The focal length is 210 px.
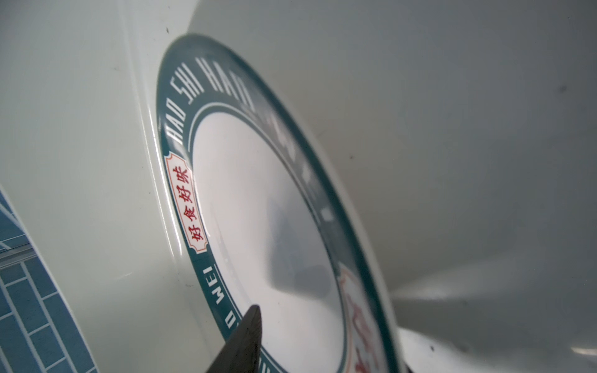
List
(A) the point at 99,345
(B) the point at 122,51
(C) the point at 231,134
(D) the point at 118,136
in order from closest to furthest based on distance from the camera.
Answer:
(C) the point at 231,134
(B) the point at 122,51
(D) the point at 118,136
(A) the point at 99,345

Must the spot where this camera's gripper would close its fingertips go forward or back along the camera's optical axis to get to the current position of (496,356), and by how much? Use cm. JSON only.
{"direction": "back", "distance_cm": 2.9}

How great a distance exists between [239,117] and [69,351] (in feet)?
2.86

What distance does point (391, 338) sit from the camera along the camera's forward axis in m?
0.07

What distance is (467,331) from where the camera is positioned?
7.0 centimetres

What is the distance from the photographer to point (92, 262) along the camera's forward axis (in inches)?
6.17

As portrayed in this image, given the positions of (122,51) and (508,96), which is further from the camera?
(122,51)

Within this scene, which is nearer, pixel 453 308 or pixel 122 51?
pixel 453 308

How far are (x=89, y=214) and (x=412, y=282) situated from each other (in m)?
0.20

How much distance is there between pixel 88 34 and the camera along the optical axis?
0.352ft

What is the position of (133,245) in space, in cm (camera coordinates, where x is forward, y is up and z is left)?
(17.1, -4.0, 13.7)

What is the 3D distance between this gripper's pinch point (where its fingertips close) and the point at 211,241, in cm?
9.2

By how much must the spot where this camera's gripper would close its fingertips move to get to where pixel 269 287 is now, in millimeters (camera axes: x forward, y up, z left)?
(28, -2, 19)

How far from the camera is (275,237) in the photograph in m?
0.10

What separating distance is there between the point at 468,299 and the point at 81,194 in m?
0.21

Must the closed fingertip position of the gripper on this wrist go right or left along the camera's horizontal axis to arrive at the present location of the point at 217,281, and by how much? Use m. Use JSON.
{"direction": "left", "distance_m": 0.067}

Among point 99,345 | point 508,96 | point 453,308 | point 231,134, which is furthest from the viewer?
point 99,345

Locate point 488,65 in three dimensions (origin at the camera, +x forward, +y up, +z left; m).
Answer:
(0.047, 0.026, -0.042)

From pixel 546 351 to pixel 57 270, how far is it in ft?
0.84

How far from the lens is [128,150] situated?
0.491 feet

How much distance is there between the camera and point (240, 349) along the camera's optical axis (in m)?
0.07

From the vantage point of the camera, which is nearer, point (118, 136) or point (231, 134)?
point (231, 134)

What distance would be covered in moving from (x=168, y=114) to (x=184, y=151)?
0.069ft

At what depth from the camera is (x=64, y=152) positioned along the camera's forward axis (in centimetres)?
12.5

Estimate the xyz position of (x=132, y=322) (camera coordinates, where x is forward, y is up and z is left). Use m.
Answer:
(0.174, -0.101, 0.141)

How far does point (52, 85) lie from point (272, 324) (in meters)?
0.17

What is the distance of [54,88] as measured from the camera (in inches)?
4.33
